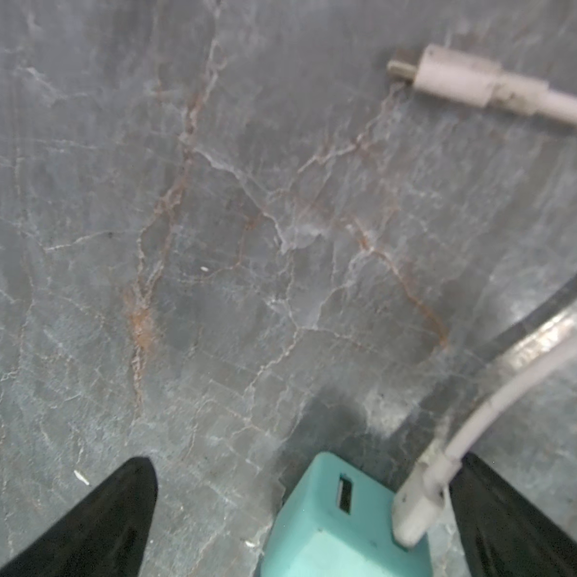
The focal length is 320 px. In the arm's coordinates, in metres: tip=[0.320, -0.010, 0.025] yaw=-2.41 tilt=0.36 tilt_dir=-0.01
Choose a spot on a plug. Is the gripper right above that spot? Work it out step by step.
Plug: at (345, 520)
Where the gripper would land: (311, 432)
Gap right in the picture ≈ 0.015 m
Gap up in the picture ≈ -0.009 m
Picture right, in the arm's axes = (cos(yaw), sin(yaw)) = (cos(-2.41), sin(-2.41)) = (-0.744, -0.668)
Picture up, in the arm's axes = (-sin(yaw), cos(yaw)) = (0.668, -0.744)
Move = gap right × picture right + gap up × picture up = 0.015 × (-0.744, -0.668) + (-0.009) × (0.668, -0.744) = (-0.017, -0.003) m
Goal = tip + move = (0.320, -0.010) + (-0.017, -0.003) = (0.303, -0.013) m
Distance to move = √((-0.017)² + (-0.003)²) = 0.017 m
Lined up (within 0.02 m)? 0.017 < 0.02, so yes
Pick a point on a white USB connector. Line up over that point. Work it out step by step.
White USB connector: at (420, 504)
Where the gripper would land: (311, 432)
Gap right in the picture ≈ 0.034 m
Gap up in the picture ≈ -0.005 m
Picture right, in the arm's axes = (cos(yaw), sin(yaw)) = (cos(-2.41), sin(-2.41)) = (-0.744, -0.668)
Picture up, in the arm's axes = (-sin(yaw), cos(yaw)) = (0.668, -0.744)
Move = gap right × picture right + gap up × picture up = 0.034 × (-0.744, -0.668) + (-0.005) × (0.668, -0.744) = (-0.029, -0.019) m
Goal = tip + move = (0.320, -0.010) + (-0.029, -0.019) = (0.291, -0.029) m
Distance to move = √((-0.029)² + (-0.019)²) = 0.035 m
Lined up before moving (within 0.02 m)? 0.035 ≥ 0.02, so no
